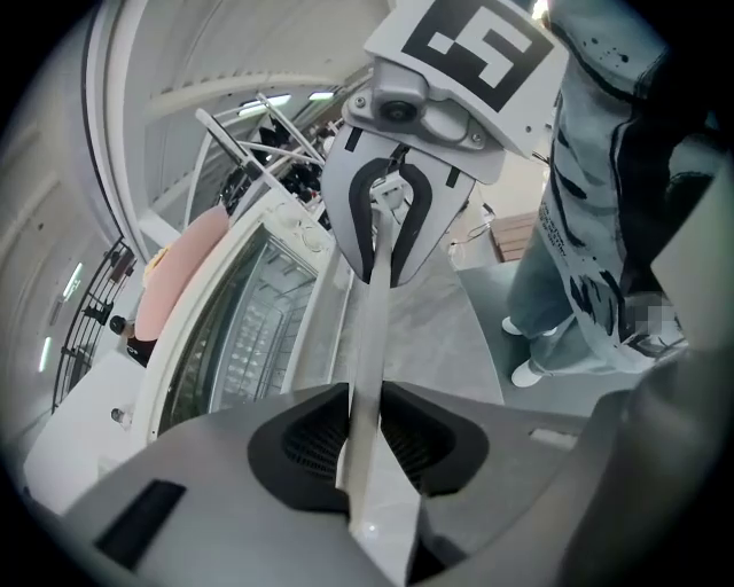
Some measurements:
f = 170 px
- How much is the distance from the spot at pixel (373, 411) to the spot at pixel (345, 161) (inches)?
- I get 6.4 in.
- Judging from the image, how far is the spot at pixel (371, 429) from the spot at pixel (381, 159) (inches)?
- Around 6.8 in, point to point.
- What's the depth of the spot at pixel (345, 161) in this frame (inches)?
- Its depth is about 3.8 in.
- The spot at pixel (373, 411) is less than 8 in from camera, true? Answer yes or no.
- Yes
